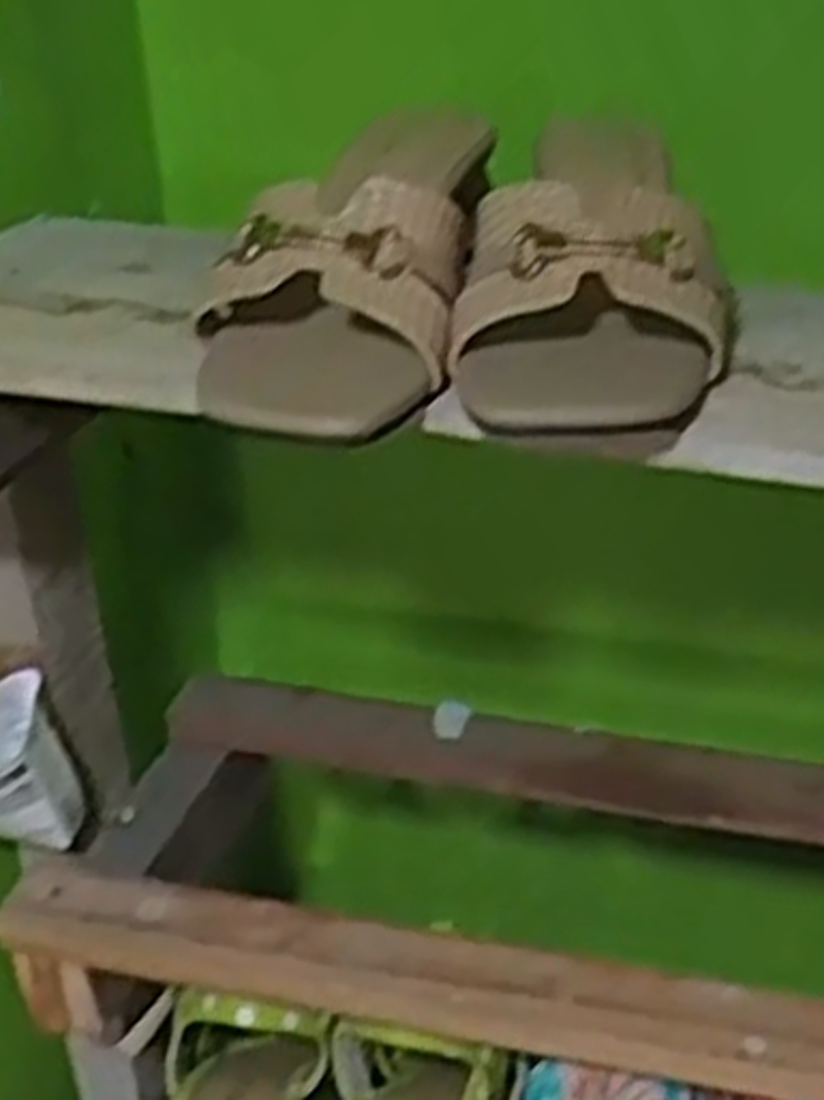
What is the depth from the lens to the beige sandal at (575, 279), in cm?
57.2
